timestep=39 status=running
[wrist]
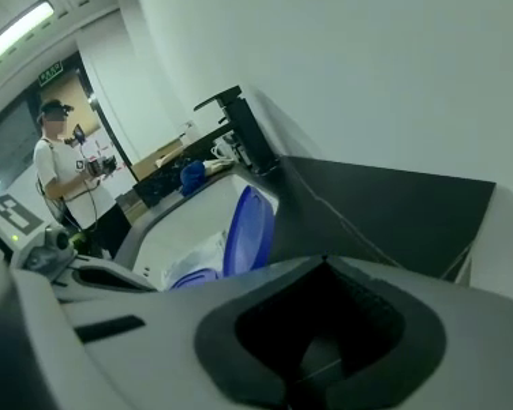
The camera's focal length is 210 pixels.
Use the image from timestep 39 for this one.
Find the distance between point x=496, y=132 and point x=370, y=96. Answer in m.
0.115 m
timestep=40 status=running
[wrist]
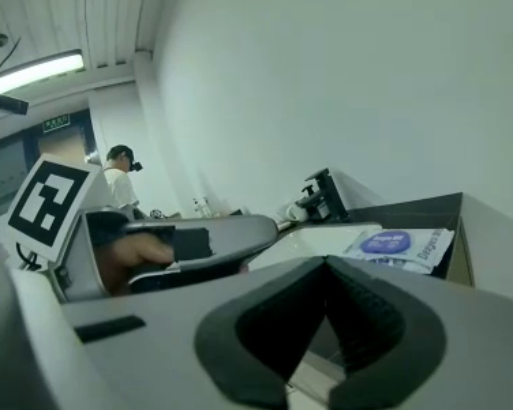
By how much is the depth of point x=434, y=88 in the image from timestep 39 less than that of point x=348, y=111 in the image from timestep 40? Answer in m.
0.418 m
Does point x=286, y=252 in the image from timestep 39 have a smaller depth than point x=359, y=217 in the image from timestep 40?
yes
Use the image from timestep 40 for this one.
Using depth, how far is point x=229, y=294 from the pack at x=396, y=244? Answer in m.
0.361 m
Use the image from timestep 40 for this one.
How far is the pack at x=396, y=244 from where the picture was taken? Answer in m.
0.327 m
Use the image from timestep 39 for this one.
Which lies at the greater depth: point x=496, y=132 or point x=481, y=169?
point x=481, y=169
